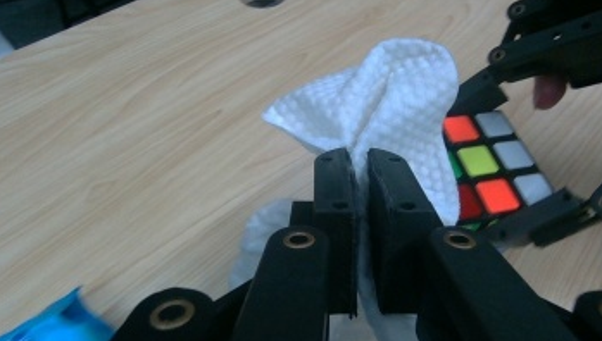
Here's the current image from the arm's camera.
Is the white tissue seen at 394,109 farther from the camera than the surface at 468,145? no
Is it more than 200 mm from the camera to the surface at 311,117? no
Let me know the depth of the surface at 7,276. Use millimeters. 223 mm
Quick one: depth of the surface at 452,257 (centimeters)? 6.3 cm
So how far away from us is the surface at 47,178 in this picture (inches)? 10.4 in
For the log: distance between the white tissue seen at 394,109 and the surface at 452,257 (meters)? 0.059 m
